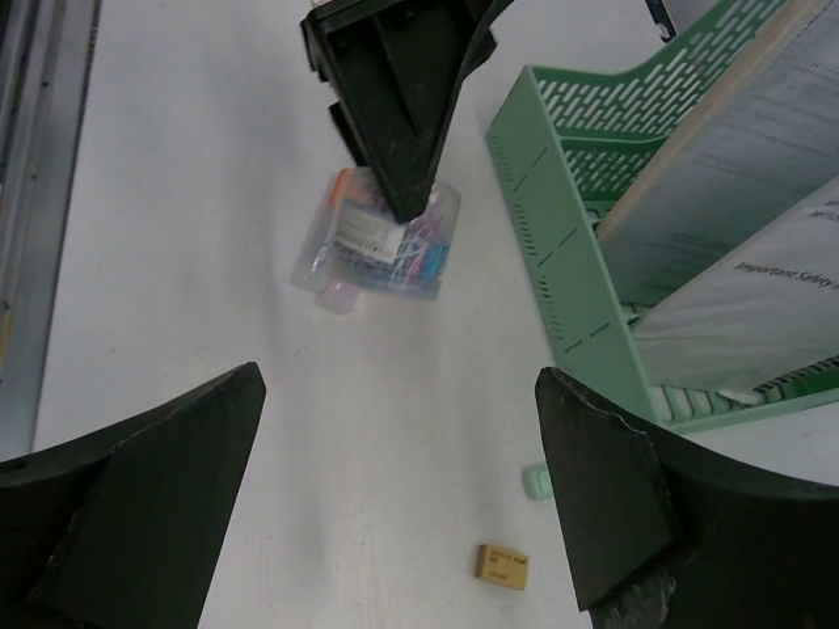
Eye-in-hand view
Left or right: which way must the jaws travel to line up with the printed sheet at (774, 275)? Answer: The printed sheet at (774, 275)? right.
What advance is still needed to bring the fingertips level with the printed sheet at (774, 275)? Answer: About 14.2 cm.
